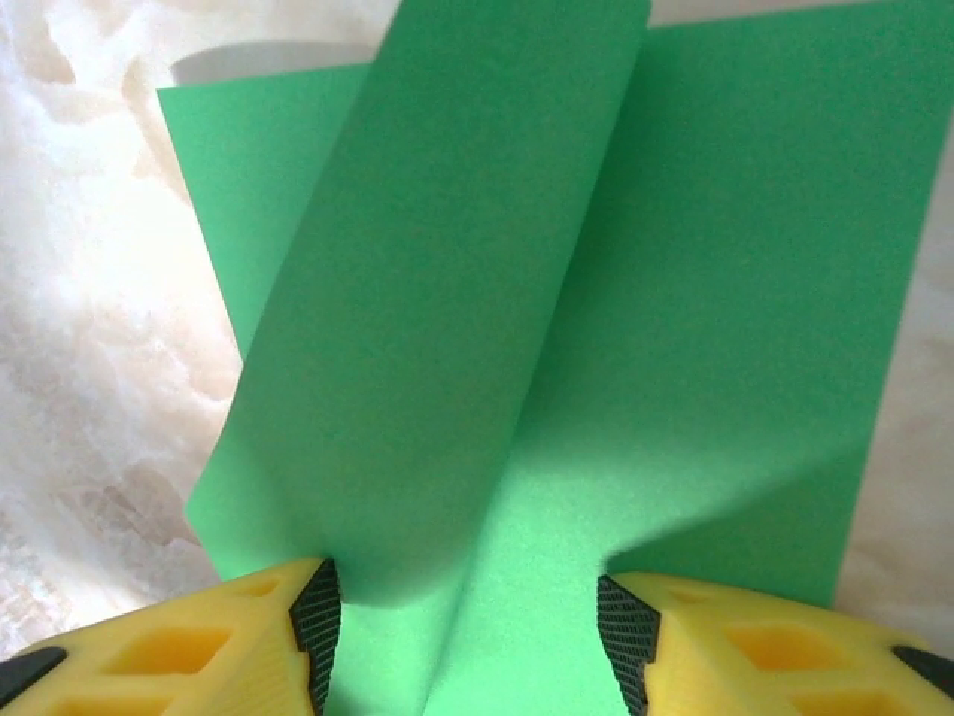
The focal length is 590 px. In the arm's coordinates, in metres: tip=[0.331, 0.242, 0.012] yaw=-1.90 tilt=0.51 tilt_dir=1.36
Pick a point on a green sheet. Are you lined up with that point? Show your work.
Green sheet: pixel (474, 469)
Going straight down, the gripper lands at: (495, 564)
Gap right in the image ≈ -0.002 m
Gap up in the image ≈ 0.021 m
Image right, in the arm's axes = (cos(yaw), sin(yaw)) = (cos(-1.90), sin(-1.90)) = (-0.323, -0.946)
Image up, in the arm's axes = (-sin(yaw), cos(yaw)) = (0.946, -0.323)
Move = gap right × image right + gap up × image up = -0.002 × (-0.323, -0.946) + 0.021 × (0.946, -0.323) = (0.021, -0.005) m
Goal = tip + move = (0.331, 0.242) + (0.021, -0.005) = (0.352, 0.237) m
Length of the move = √(0.021² + (-0.005)²) = 0.022 m
Lined up (within 0.02 m)? 0.022 ≥ 0.02, so no
